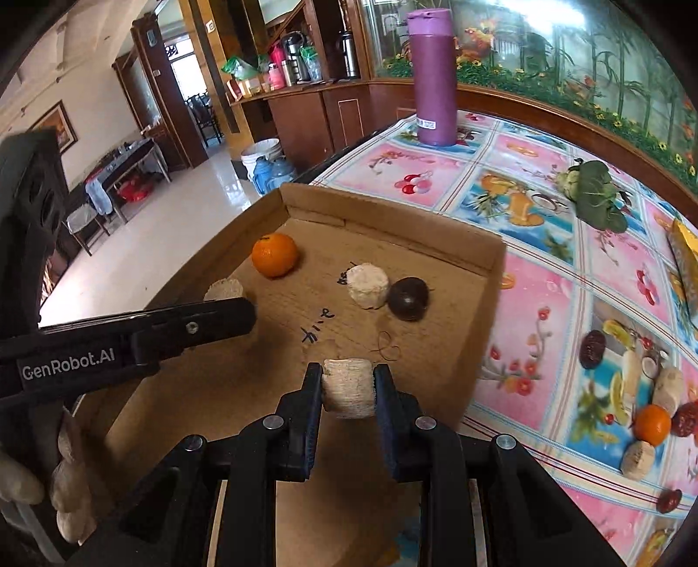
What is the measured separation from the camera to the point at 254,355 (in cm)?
16.6

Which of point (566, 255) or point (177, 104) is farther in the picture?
point (177, 104)

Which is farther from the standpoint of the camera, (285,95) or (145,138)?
(145,138)

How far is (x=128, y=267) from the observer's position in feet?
5.58

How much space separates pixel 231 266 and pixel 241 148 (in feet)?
6.95

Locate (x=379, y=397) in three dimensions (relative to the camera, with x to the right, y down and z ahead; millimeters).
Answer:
(13, 36, 96)

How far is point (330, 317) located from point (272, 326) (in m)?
0.04

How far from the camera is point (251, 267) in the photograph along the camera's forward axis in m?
0.22

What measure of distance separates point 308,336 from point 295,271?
6.1 centimetres

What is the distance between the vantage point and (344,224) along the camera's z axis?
226 mm

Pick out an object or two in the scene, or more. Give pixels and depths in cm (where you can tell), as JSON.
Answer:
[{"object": "pale cylindrical chunk", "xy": [349, 393], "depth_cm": 10.7}, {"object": "tall purple flask", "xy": [434, 79], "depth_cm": 24.9}, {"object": "flowered tablecloth", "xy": [537, 301], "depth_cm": 15.9}, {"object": "green leafy vegetable", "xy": [596, 196]}, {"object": "tray", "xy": [393, 216], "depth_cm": 19.1}]

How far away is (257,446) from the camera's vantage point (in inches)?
2.54

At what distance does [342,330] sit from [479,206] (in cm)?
18.5

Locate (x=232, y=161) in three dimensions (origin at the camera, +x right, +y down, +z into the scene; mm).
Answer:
(-994, -1233, 1982)

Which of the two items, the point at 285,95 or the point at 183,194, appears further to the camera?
the point at 183,194

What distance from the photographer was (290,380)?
15.3 centimetres

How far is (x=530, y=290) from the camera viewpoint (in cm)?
16.5

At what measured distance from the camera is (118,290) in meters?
1.54
